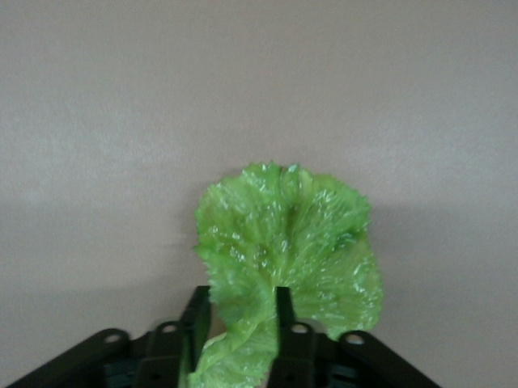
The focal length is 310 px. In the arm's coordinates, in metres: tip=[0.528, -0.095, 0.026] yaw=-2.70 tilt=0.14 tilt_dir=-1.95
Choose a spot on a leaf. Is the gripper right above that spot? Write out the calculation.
Leaf: pixel (291, 234)
Going straight down, the gripper lands at: (240, 306)
Offset right in the picture ≈ 0.030 m
Offset up in the picture ≈ 0.041 m
Picture right, in the arm's axes = (cos(yaw), sin(yaw)) = (cos(-2.70), sin(-2.70)) = (-0.904, -0.427)
Picture up, in the arm's axes = (-sin(yaw), cos(yaw)) = (0.427, -0.904)
Move = offset right × picture right + offset up × picture up = 0.030 × (-0.904, -0.427) + 0.041 × (0.427, -0.904) = (-0.010, -0.050) m
Goal = tip + move = (0.528, -0.095) + (-0.010, -0.050) = (0.518, -0.145) m
Distance to move = √((-0.010)² + (-0.050)²) = 0.051 m
Lined up (within 0.02 m)? 0.051 ≥ 0.02, so no
